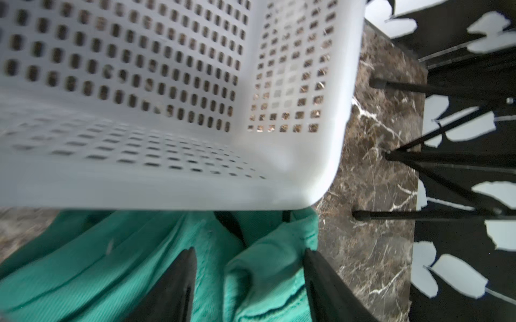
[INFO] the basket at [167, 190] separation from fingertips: 5.6 centimetres.
